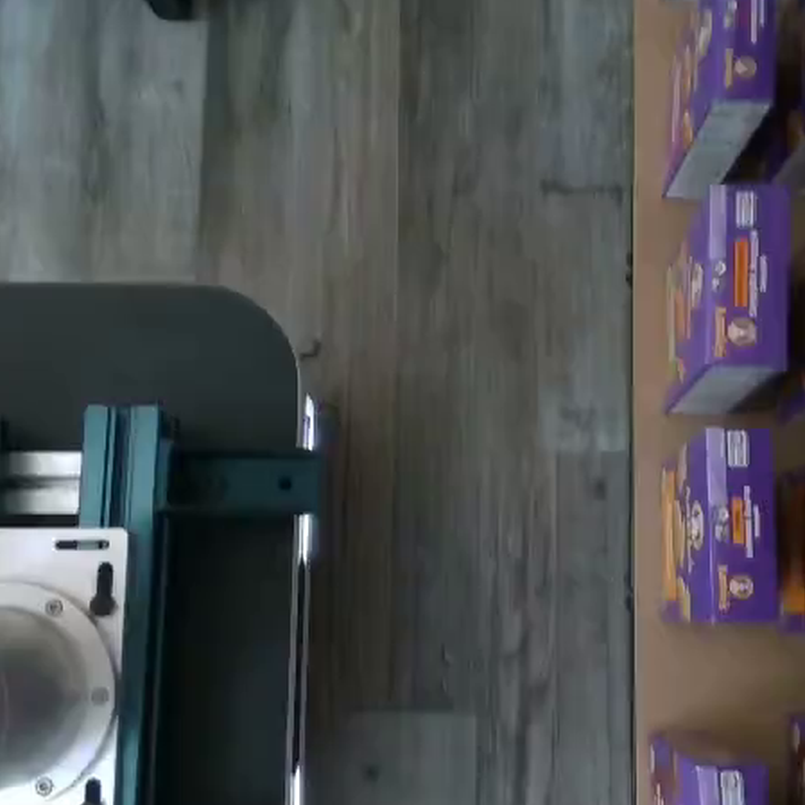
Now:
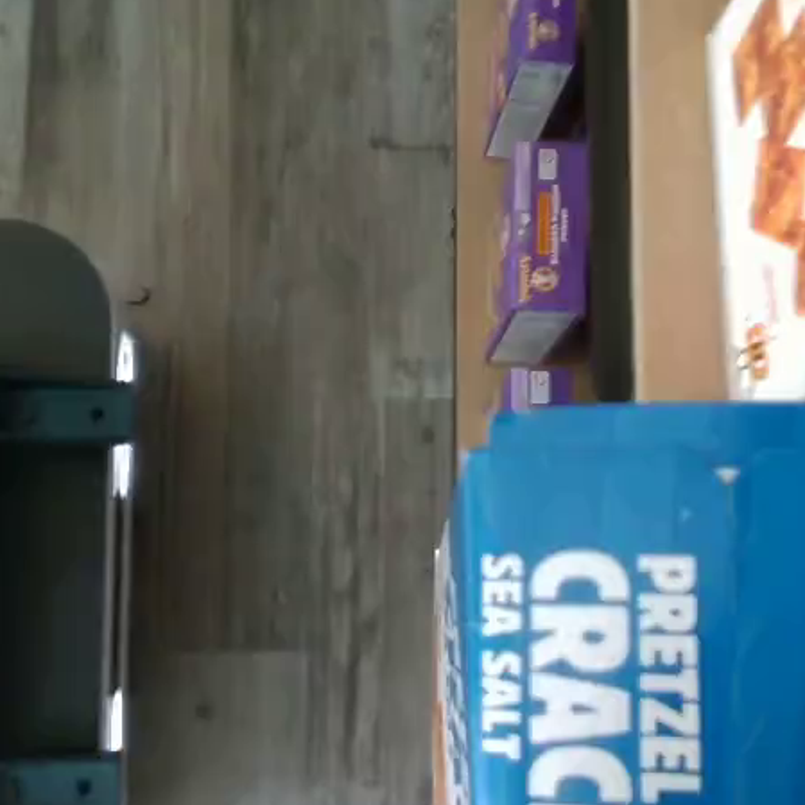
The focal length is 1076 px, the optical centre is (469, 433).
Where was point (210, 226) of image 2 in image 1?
[379, 276]
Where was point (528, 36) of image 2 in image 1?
[722, 73]
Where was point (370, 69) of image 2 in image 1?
[540, 110]
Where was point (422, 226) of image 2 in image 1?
[594, 271]
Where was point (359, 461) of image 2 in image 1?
[529, 516]
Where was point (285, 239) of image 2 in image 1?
[454, 287]
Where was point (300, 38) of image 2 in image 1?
[469, 82]
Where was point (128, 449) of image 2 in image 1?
[312, 517]
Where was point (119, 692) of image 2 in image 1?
[299, 768]
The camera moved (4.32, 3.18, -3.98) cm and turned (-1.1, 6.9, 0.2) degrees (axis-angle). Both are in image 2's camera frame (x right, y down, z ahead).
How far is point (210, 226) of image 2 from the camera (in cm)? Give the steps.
In image 1: (379, 276)
Lens distortion: small
Corrected for the turn = (379, 276) rotated by (1.1, -6.9, -0.2) degrees = (245, 252)
Disparity in x = 245 − 210 = 35 px
Pixels from centre = 245 − 469 = -224 px
Depth = (focal length × move right − pixels from centre × move ahead) ÷ disparity = (1076 × 4.32 − (-224) × (-3.98)) ÷ 35 = (4648.32 − 891.52) ÷ 35 = 3756.8 ÷ 35 = 107.3 cm
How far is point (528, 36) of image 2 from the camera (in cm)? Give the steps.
In image 1: (722, 73)
Lens distortion: small
Corrected for the turn = (722, 73) rotated by (1.1, -6.9, -0.2) degrees = (588, 57)
Disparity in x = 588 − 528 = 60 px
Pixels from centre = 588 − 469 = 119 px
Depth = (focal length × move right − pixels from centre × move ahead) ÷ disparity = (1076 × 4.32 − 119 × (-3.98)) ÷ 60 = (4648.32 − (-473.62)) ÷ 60 = 5121.94 ÷ 60 = 85.4 cm
